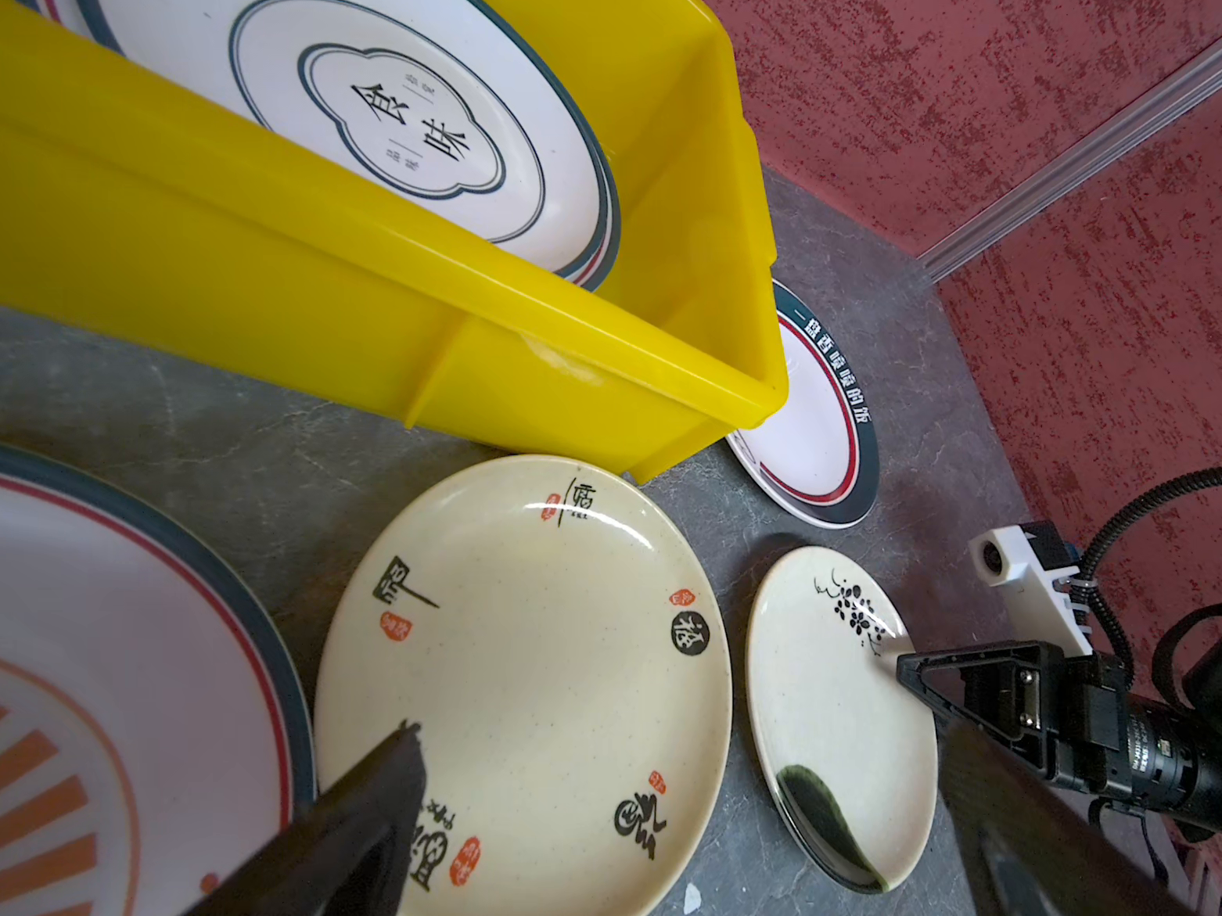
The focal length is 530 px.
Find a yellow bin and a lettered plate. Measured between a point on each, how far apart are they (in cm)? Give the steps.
Yellow bin: at (133, 216), depth ≈ 11.4 cm
Lettered plate: at (529, 630), depth ≈ 19.8 cm
Gap in the image plane ≈ 12.6 cm
Depth gap = 19.8 - 11.4 = 8.4 cm
Distance = √(gap in the image plane² + depth gap²) = √(12.6² + 8.4²) = 15.1 cm
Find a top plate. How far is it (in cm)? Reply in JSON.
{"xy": [399, 79], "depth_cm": 23.3}
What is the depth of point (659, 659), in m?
0.228
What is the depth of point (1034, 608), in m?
0.331
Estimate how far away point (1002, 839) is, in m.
0.078
